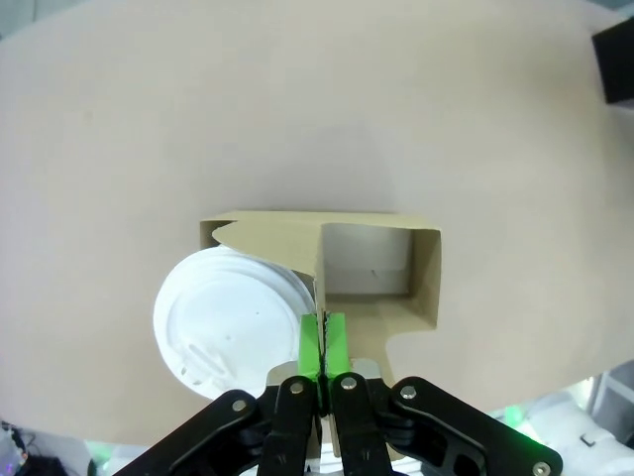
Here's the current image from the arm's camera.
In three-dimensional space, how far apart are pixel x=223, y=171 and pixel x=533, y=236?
37.7 centimetres.

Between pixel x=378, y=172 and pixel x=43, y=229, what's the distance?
40.9 centimetres.

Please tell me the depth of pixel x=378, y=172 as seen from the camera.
37.3 centimetres.

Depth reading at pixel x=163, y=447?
7.9 centimetres.

